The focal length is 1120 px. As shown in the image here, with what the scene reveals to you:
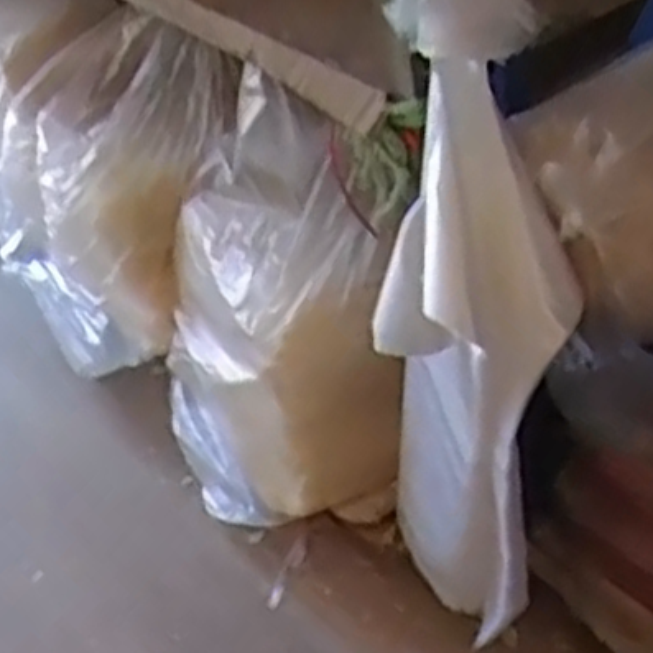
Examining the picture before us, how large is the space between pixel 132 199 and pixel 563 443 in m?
0.659

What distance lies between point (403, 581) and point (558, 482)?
0.270 m

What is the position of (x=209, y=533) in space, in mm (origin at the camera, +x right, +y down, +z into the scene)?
(-139, 248, 1342)

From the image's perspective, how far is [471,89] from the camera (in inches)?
30.94

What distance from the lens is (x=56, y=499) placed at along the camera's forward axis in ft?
4.678

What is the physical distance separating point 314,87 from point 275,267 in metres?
0.232

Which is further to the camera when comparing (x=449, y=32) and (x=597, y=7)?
(x=597, y=7)

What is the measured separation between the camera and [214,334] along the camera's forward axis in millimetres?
1288

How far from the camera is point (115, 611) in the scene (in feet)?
4.098

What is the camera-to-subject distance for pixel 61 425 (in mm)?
1542

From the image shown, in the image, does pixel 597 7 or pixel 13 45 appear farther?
pixel 13 45

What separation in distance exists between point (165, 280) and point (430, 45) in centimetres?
75.8

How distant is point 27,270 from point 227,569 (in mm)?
591

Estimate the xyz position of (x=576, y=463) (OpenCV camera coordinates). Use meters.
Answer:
(0.235, 0.128, 1.038)

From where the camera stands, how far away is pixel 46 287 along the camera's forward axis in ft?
5.241

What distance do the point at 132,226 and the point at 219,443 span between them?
1.054 feet

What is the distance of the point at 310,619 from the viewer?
121.2 cm

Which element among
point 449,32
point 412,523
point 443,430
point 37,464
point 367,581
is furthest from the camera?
point 37,464

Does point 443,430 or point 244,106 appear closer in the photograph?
point 443,430

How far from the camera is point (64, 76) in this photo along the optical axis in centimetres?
160.8

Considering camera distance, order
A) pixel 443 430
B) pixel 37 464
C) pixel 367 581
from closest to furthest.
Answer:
pixel 443 430
pixel 367 581
pixel 37 464

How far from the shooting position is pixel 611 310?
2.616ft

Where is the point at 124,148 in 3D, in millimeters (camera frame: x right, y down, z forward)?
(-245, -215, 1412)
